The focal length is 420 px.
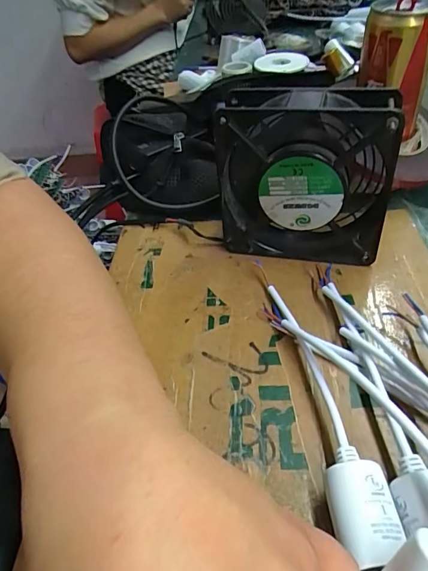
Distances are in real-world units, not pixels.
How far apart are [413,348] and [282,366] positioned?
0.286ft

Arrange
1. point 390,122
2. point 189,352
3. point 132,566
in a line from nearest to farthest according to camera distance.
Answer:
point 132,566, point 390,122, point 189,352

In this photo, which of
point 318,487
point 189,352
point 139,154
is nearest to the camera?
point 318,487

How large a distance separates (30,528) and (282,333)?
195 mm

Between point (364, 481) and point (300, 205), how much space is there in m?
0.190

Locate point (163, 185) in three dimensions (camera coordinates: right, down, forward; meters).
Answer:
(-0.049, -0.096, 0.405)

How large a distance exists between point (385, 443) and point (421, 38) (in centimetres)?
29.9

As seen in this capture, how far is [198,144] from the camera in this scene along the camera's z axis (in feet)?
1.348

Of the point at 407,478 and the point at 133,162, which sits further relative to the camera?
the point at 133,162

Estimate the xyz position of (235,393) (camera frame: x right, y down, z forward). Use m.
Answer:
(0.013, 0.067, 0.258)

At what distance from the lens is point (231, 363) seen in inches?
10.77

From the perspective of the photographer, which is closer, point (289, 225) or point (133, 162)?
point (289, 225)

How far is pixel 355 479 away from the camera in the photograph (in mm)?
189

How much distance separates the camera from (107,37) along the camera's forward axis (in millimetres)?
1071

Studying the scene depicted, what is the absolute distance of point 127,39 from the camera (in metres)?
1.075

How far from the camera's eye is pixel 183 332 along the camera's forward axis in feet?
0.969

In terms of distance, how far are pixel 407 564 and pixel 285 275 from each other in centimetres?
21.2

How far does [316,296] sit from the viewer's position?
1.014 ft

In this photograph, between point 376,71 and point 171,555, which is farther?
point 376,71

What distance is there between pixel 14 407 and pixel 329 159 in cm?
23.7

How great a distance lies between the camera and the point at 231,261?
35.0 cm

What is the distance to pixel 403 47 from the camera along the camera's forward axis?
0.331 m

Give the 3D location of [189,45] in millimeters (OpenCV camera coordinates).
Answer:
(-51, -499, 872)
